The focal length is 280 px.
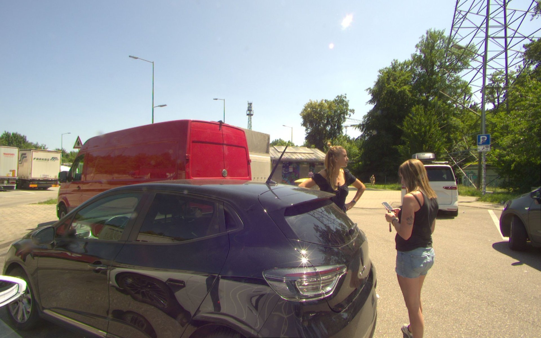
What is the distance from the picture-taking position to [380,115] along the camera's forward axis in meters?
49.6

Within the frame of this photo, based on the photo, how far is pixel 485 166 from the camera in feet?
115

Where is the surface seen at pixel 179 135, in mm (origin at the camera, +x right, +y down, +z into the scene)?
(-1672, -673, 5057)

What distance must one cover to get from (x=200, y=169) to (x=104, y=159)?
314 cm

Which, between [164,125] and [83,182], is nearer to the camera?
[164,125]

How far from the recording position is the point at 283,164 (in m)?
29.4

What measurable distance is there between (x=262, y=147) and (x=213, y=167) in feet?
13.5

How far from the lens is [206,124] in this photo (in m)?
5.29

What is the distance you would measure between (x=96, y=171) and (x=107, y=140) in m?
0.82

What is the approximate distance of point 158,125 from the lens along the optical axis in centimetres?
546

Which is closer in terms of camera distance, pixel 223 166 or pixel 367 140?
pixel 223 166

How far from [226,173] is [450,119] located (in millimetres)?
56335

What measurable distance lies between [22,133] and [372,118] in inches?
3247

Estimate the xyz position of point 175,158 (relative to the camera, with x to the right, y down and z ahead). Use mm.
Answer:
(-1741, -276, 5048)

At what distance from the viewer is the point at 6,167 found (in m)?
24.8

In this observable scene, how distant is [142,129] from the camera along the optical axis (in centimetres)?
582

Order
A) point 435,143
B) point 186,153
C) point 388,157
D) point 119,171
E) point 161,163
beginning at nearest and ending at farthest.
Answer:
point 186,153, point 161,163, point 119,171, point 435,143, point 388,157

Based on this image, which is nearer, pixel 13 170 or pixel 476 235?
pixel 476 235

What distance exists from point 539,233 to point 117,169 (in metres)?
8.35

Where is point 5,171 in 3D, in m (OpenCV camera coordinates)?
(-23.79, -0.24, 24.80)

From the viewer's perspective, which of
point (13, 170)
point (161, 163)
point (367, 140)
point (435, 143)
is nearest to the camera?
point (161, 163)

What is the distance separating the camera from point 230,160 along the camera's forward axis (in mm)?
5678

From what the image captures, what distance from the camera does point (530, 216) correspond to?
507cm
